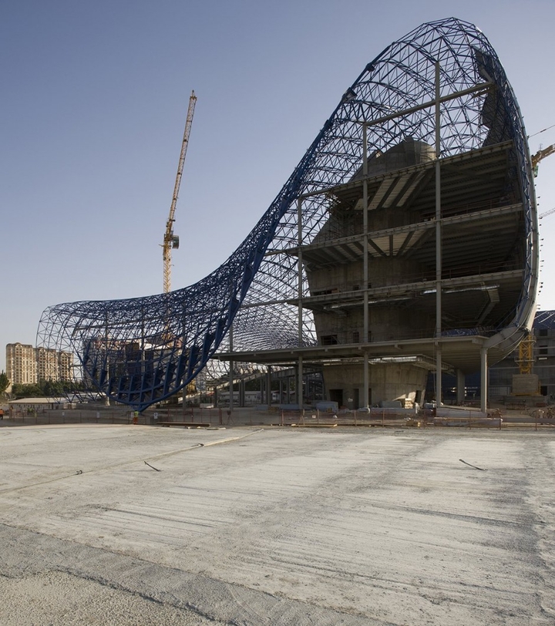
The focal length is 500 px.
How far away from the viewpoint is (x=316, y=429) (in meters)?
29.9

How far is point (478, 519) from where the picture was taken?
905 cm

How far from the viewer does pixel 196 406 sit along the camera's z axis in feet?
220

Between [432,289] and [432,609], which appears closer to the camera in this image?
[432,609]

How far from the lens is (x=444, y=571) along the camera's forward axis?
6590 mm

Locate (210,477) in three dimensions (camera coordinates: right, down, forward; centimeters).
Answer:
(-182, 443, 1341)

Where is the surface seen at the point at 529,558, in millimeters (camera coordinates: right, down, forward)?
(3599, 3500, 7098)

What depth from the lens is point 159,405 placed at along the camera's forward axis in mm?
66938

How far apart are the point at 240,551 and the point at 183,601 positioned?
5.92 ft

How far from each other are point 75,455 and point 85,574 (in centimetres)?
1292

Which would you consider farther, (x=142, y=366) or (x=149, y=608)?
(x=142, y=366)

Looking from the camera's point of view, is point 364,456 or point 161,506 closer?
point 161,506

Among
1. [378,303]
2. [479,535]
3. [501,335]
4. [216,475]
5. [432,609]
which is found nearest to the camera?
[432,609]

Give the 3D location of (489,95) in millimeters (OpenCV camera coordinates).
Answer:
(18369, -18904, 43219)

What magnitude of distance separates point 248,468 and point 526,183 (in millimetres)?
31174

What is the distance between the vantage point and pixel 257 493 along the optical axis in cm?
1139

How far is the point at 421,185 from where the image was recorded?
44.7m

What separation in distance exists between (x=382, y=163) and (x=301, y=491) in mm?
40574

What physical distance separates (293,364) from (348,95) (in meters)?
27.7

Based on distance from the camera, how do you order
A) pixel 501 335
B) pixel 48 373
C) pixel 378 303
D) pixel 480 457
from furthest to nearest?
pixel 48 373
pixel 378 303
pixel 501 335
pixel 480 457

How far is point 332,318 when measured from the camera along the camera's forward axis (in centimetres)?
5125

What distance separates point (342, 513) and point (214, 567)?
11.2 ft

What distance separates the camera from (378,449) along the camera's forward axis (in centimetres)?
1936
